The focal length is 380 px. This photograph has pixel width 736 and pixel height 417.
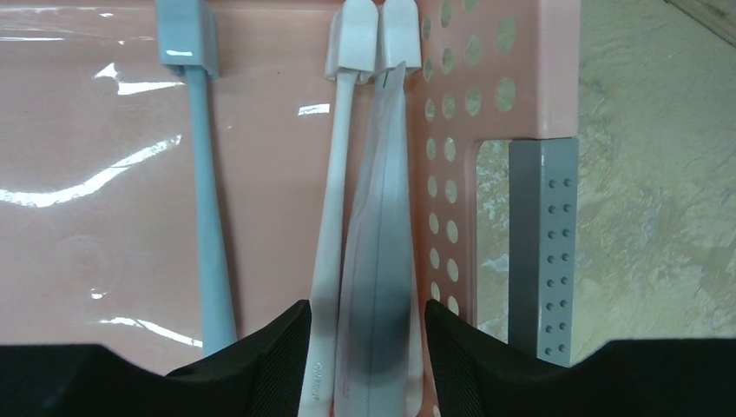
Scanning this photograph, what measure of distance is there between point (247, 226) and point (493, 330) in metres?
0.132

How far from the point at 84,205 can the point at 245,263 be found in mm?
63

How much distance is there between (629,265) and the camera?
0.205 meters

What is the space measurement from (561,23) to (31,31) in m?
0.168

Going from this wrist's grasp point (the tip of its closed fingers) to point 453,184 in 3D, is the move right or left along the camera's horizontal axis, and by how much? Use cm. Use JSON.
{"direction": "right", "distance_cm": 3.0}

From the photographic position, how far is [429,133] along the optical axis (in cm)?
14.7

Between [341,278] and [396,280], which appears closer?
[396,280]

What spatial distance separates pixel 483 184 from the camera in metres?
0.179

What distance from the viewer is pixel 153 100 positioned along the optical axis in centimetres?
14.0

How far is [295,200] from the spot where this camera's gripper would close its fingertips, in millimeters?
53

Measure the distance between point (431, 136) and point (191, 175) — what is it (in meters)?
0.095

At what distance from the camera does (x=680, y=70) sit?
19.0cm

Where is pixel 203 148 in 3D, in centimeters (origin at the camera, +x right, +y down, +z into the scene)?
(-6.4, -2.4, 14.1)

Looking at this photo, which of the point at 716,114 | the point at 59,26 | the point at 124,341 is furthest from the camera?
the point at 716,114

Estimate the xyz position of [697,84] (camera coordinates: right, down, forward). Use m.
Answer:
(0.168, -0.067, 0.194)

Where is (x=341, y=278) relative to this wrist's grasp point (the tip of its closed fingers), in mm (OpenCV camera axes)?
(-12, -8, 18)

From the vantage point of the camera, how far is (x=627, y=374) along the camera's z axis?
0.037 metres

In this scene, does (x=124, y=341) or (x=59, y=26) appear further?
(x=124, y=341)

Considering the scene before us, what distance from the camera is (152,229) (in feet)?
0.485

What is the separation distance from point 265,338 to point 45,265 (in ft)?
0.353

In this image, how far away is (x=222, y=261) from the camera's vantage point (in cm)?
15.0

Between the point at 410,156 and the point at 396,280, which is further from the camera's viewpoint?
the point at 410,156

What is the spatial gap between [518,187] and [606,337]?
164mm

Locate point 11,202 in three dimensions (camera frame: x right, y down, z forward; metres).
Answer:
(-0.133, -0.004, 0.136)

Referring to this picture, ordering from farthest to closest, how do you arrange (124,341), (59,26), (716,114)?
(716,114), (124,341), (59,26)

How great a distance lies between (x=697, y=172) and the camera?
20.4cm

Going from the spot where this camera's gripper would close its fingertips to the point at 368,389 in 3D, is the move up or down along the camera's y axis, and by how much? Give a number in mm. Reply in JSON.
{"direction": "down", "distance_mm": 31}
